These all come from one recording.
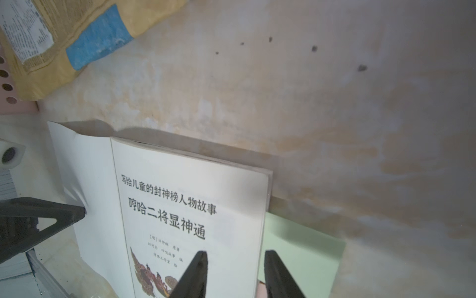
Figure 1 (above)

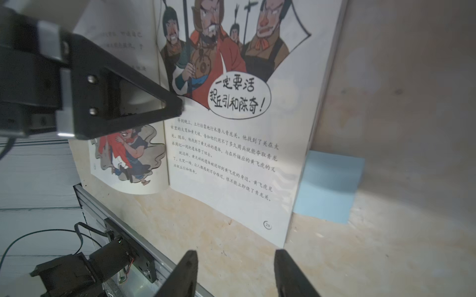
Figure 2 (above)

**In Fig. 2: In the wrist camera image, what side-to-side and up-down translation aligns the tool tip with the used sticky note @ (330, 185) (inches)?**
2.7 in to the right, 0.6 in up

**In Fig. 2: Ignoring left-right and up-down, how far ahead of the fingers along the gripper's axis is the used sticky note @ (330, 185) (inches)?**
1.5 in

